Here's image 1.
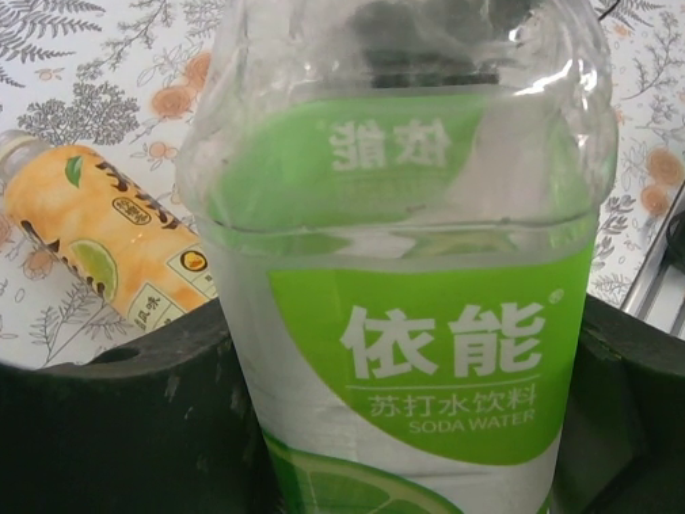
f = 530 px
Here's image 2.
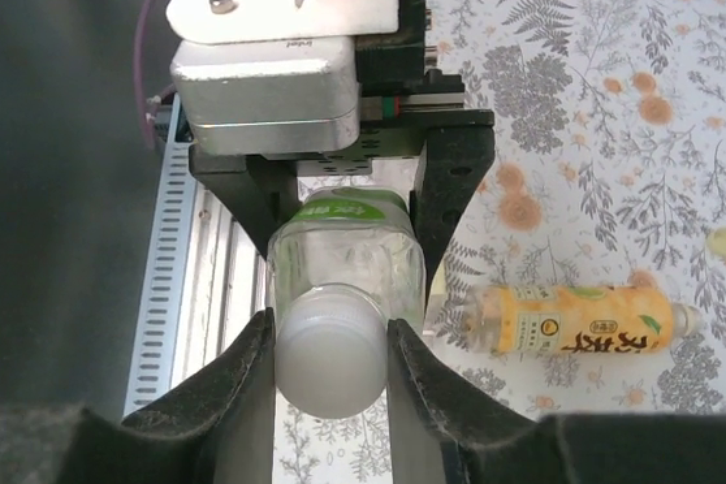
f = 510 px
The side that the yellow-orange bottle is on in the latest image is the right.
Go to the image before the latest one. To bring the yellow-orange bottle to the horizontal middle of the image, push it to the right.
